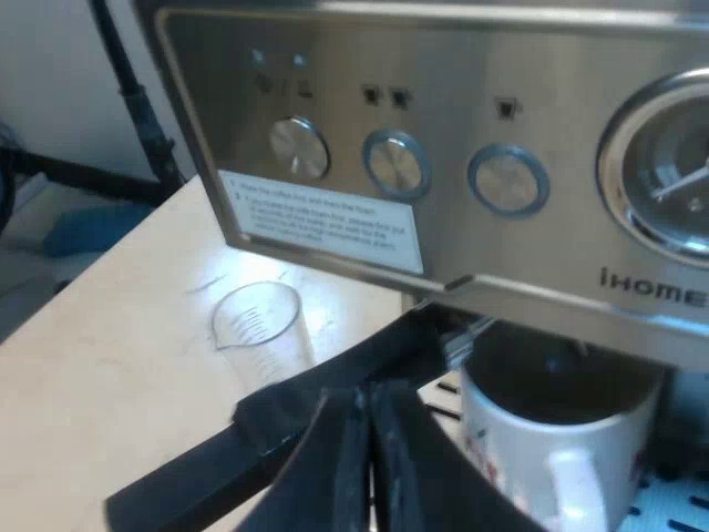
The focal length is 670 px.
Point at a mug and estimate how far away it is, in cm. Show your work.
Location: (543, 443)
Endpoints: (463, 408), (641, 457)
Apparent size = √((641 − 463)² + (457 − 408)²) = 185 px
Actual size ≈ 7.3 cm
Depth = focal length × actual size / apparent size = 670 × 7.3 / 185 = 26.4 cm
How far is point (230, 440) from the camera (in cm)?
21.6
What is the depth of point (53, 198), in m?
2.166
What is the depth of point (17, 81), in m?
2.020
